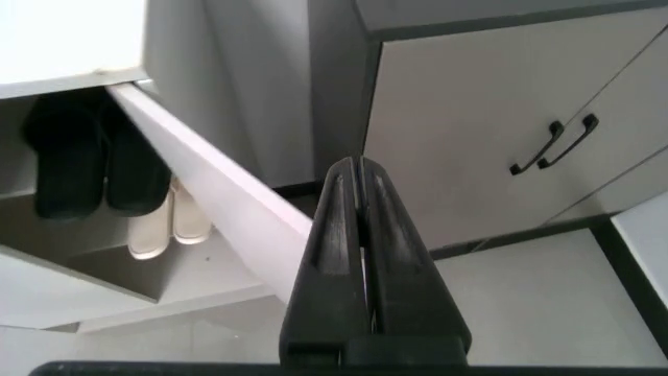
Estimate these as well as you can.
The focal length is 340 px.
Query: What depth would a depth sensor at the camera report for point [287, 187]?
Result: 45.3 inches
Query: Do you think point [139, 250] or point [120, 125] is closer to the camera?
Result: Point [120, 125]
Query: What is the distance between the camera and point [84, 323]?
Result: 37.9 inches
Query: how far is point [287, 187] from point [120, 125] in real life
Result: 27.1 inches
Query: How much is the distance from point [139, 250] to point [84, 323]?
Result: 20.9 inches
